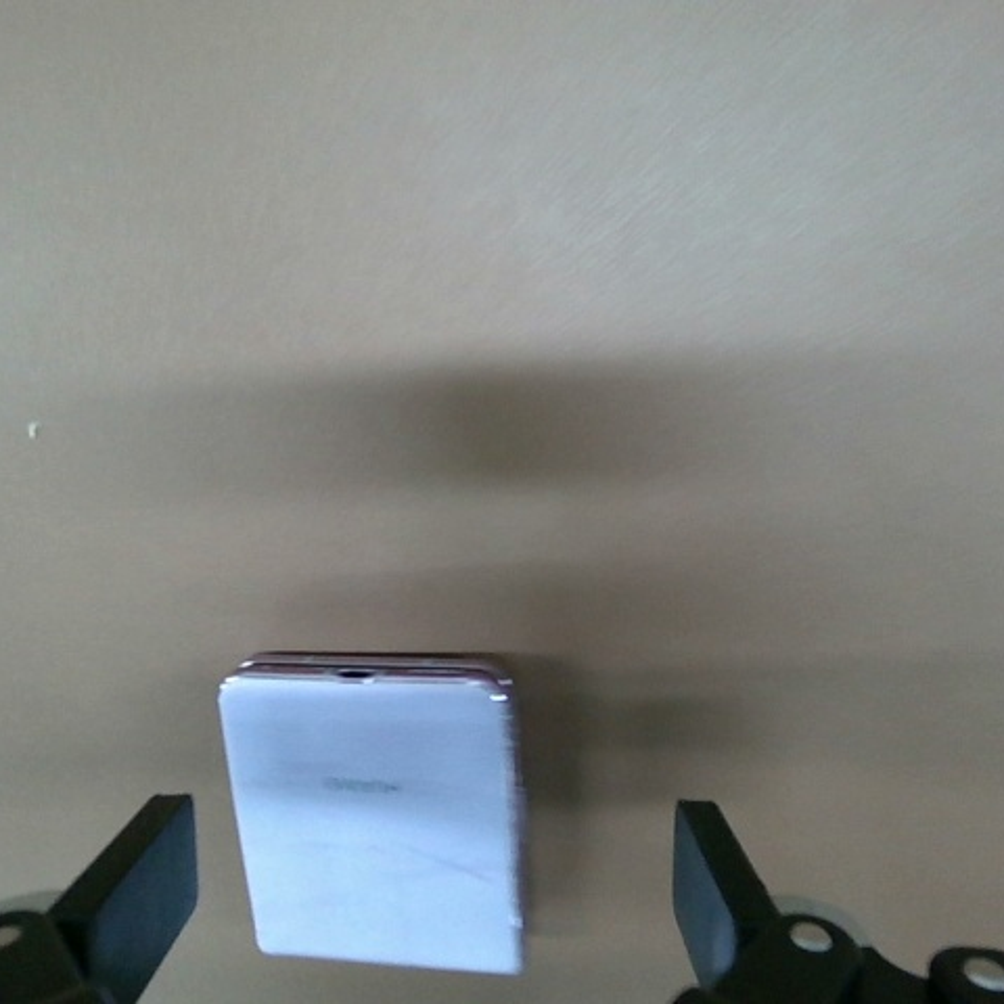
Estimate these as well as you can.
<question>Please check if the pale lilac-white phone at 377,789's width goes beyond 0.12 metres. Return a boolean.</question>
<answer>false</answer>
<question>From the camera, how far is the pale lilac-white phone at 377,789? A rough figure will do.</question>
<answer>That's 20 centimetres.</answer>
